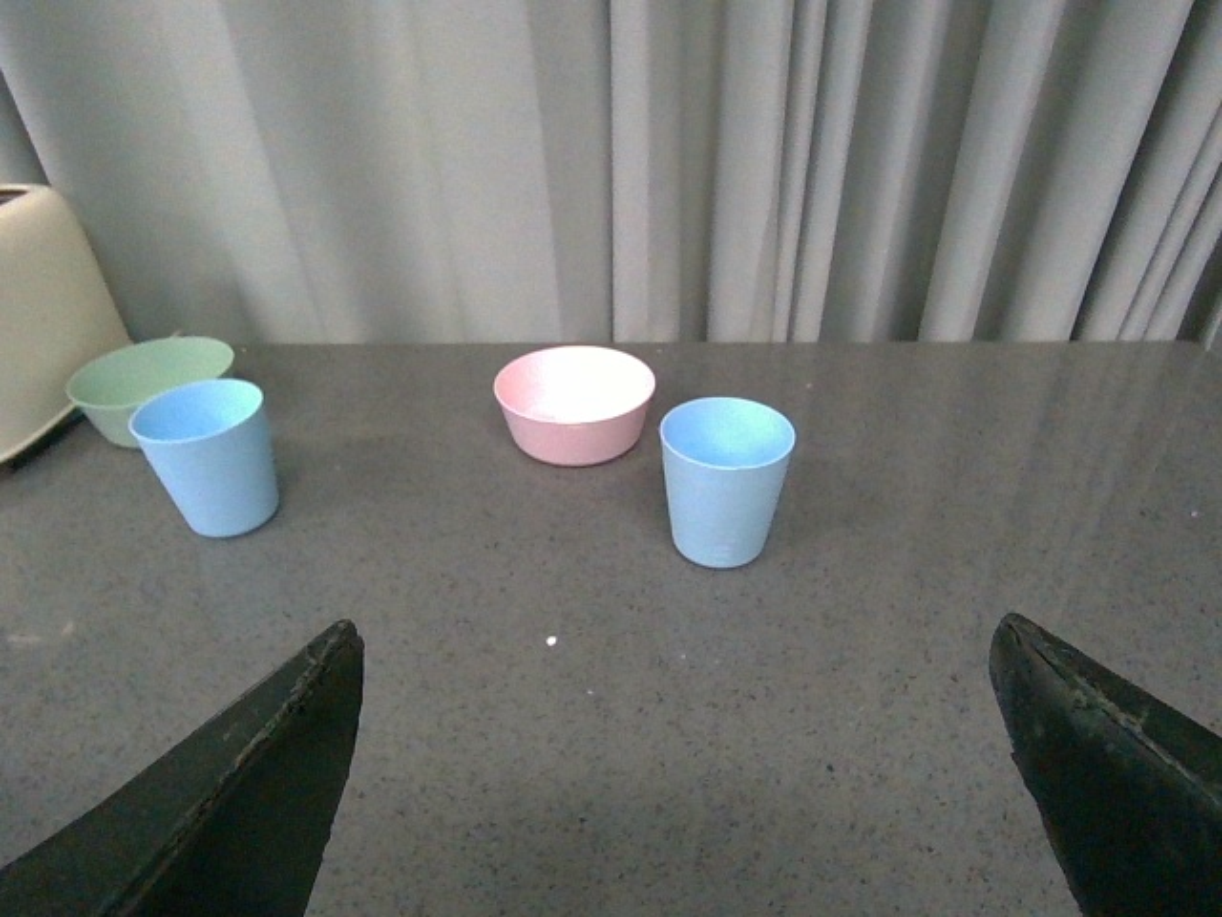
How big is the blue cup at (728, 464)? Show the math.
Physical size ≈ 10.3 cm
Opposite edges: (728, 398), (728, 566)
Apparent size = 566 - 398 = 168 px
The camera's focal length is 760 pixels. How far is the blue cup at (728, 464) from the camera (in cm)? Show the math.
Distance = focal length · physical size / apparent size = 760 · 10.3 / 168 = 46.6 cm
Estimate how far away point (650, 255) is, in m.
0.687
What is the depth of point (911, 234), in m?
0.704
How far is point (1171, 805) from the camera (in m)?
0.072
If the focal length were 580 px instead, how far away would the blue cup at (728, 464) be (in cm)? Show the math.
Distance = focal length · physical size / apparent size = 580 · 10.3 / 168 = 35.6 cm
